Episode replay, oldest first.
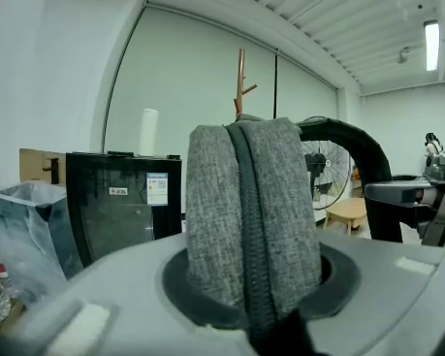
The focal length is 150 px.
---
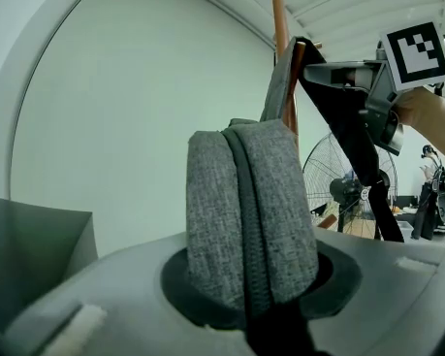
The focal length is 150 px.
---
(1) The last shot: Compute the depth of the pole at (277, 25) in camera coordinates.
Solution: 21 centimeters
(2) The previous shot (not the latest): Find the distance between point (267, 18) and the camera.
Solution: 105 centimeters
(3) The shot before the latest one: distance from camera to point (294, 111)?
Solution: 174 centimeters
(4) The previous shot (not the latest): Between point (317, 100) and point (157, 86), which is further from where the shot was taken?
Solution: point (317, 100)
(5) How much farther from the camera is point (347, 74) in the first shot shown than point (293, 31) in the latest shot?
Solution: 82 centimeters
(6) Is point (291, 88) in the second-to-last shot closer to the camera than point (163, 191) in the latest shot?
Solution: nope
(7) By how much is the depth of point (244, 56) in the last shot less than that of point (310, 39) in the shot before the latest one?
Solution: 31 centimeters
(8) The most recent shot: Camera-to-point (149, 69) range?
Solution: 65 centimeters
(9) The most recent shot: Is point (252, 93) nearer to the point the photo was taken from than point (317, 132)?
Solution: yep
